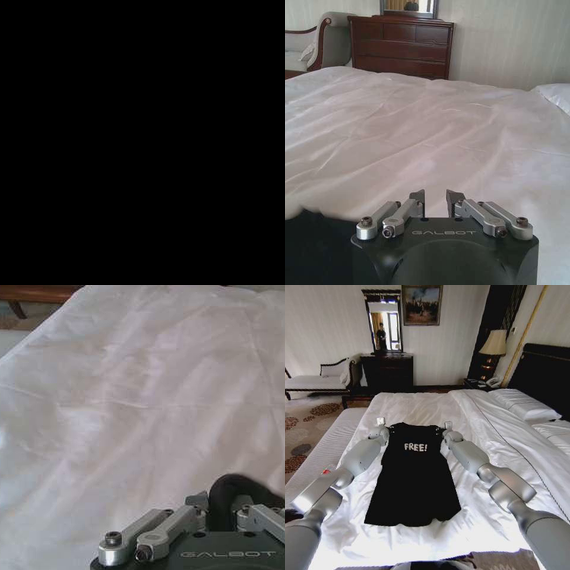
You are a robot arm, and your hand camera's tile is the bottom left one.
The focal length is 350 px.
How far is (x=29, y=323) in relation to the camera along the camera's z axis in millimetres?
2533

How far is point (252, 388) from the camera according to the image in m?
0.57

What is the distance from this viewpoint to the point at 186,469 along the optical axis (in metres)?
0.43

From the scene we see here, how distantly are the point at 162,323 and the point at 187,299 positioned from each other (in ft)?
0.62

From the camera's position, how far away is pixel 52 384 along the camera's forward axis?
598mm

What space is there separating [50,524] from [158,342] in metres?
0.48

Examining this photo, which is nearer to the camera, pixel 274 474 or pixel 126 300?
pixel 274 474

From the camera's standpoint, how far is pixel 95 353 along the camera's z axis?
0.70 metres

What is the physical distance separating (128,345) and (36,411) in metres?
0.28

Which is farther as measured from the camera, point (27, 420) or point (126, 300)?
point (126, 300)

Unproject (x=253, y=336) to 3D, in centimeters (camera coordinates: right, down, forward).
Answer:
(25.4, -21.0, 76.1)

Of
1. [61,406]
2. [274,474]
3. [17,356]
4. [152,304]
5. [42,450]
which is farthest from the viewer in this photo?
[152,304]

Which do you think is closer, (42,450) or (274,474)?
(274,474)

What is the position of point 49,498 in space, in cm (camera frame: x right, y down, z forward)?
(-9.9, 7.7, 39.8)

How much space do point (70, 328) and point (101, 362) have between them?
0.16 meters

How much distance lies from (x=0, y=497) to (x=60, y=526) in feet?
0.27

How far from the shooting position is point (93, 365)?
2.181 feet

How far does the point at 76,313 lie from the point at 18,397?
37.9 centimetres

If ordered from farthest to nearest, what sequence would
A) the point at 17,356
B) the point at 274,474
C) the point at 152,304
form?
the point at 152,304 → the point at 17,356 → the point at 274,474

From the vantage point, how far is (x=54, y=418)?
1.732ft

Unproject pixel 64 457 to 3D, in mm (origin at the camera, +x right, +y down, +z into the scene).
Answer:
(-96, 37, 457)

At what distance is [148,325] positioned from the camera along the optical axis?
81.4cm

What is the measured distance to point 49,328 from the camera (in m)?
0.77
